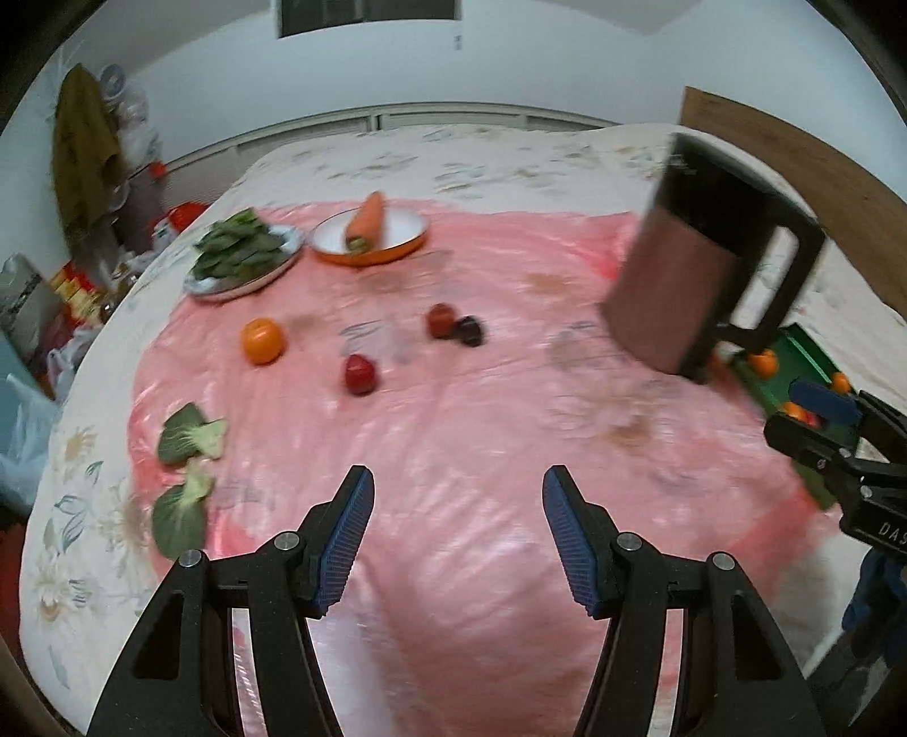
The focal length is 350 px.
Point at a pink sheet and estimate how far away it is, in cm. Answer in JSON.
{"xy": [454, 454], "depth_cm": 24.5}
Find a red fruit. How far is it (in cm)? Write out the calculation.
Pixel: (360, 375)
Edges: (361, 354), (361, 396)
Apparent span = 396 - 354 = 42 px
Physical span ~ 3.5 cm
Distance = focal length * physical span / apparent span = 350 * 3.5 / 42 = 29.2 cm
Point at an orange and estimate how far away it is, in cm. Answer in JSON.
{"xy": [262, 341], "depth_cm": 28.6}
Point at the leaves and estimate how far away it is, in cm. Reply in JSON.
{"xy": [241, 247], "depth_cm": 34.9}
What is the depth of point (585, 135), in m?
0.997
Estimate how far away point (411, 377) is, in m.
0.293
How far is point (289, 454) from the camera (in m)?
0.239
